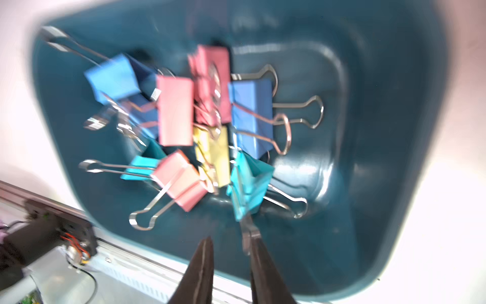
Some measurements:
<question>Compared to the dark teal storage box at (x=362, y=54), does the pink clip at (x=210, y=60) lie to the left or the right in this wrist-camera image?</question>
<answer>left</answer>
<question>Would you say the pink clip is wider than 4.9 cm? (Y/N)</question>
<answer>N</answer>
